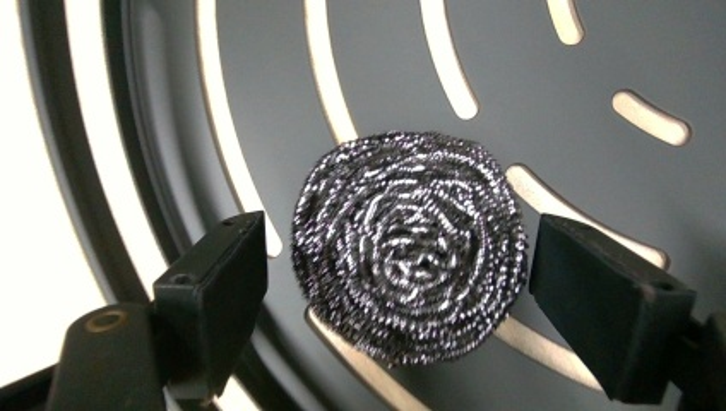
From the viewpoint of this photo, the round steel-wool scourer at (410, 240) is 0.088 m away.
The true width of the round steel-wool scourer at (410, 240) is 0.056 m.
